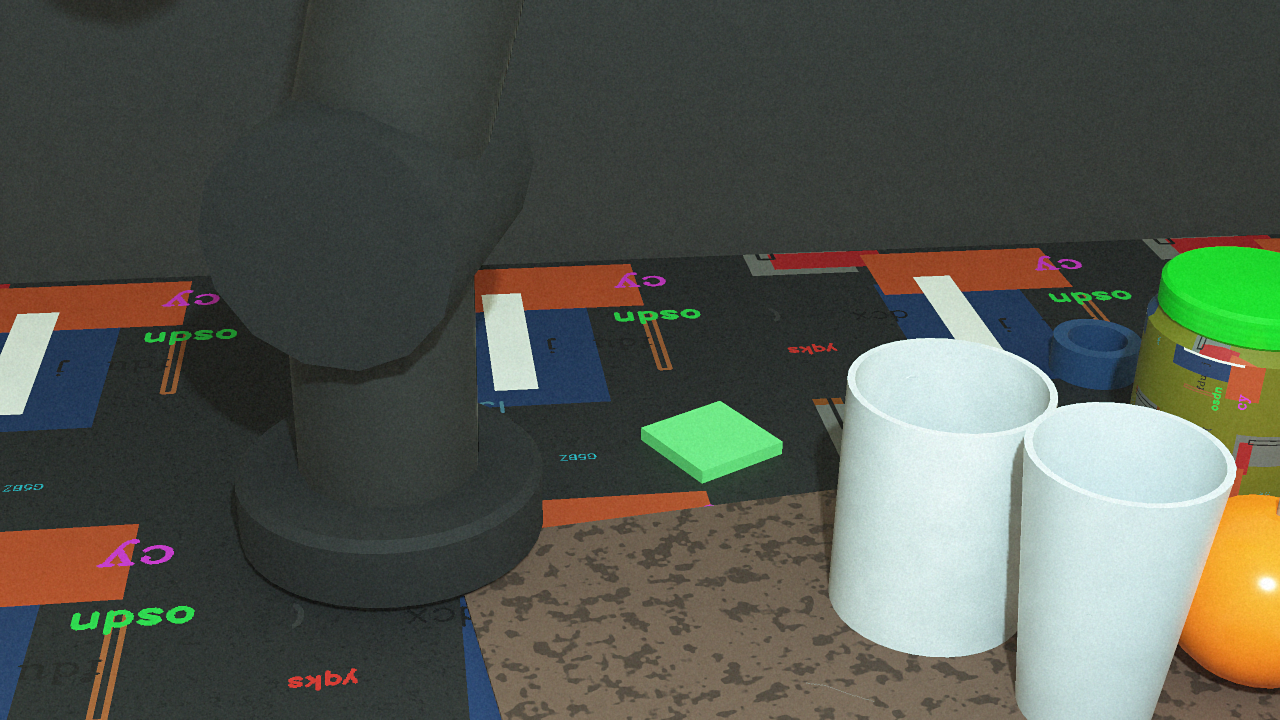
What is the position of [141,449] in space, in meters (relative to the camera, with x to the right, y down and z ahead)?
(-0.243, 0.044, 0.814)

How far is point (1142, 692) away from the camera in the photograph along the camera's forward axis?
62.1 centimetres

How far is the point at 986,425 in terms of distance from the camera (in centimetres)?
71.2

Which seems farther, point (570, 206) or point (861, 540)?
point (570, 206)

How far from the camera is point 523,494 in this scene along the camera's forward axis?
72.0cm

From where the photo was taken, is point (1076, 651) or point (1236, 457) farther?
point (1236, 457)

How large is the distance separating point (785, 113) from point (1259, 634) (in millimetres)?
596

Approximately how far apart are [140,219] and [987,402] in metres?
0.637

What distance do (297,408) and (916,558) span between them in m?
0.266

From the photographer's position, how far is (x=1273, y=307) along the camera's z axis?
2.279ft

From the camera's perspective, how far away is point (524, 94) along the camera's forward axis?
1.110 metres

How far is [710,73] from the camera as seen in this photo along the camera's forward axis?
3.682 feet

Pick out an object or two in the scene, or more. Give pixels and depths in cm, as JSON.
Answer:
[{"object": "tile", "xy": [711, 441], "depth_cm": 82.0}]

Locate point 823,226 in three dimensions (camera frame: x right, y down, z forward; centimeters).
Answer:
(13.0, -9.5, 118.7)

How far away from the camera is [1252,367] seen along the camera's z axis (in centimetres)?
69.0

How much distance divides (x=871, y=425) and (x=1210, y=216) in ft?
2.225

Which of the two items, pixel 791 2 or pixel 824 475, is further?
pixel 791 2

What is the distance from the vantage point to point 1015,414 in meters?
0.699
